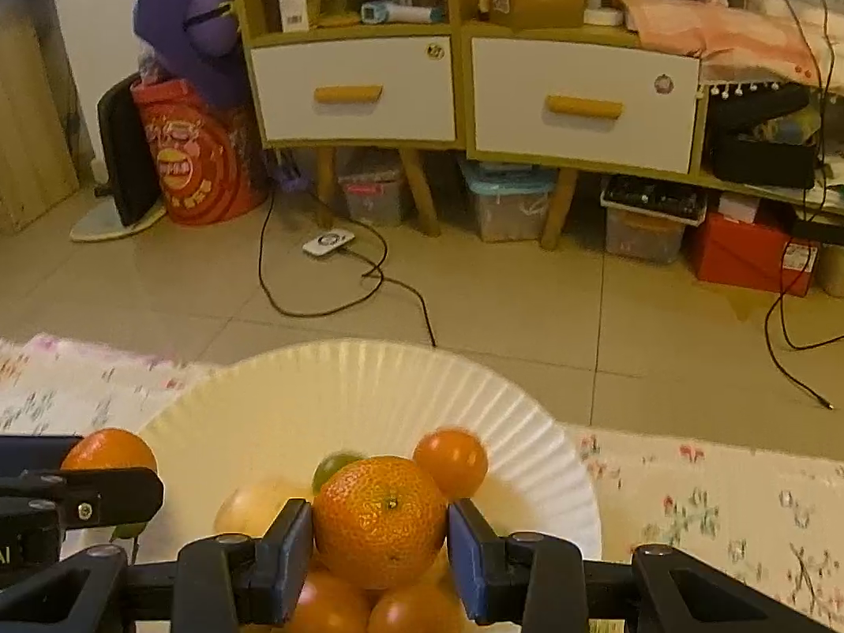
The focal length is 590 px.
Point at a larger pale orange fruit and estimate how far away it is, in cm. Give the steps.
Location: (381, 508)
Endpoints: (376, 457), (383, 588)
Size in the image = sqrt((383 - 376)^2 + (588 - 457)^2) = 131 px
True size ≈ 3.3 cm
Distance = focal length * true size / size in the image = 590 * 3.3 / 131 = 14.9 cm
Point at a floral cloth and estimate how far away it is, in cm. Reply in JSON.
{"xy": [719, 504], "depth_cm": 24.5}
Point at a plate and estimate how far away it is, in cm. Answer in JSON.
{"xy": [267, 415], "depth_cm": 28.7}
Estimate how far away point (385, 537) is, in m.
0.134
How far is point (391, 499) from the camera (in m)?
0.138
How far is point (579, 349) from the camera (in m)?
0.835
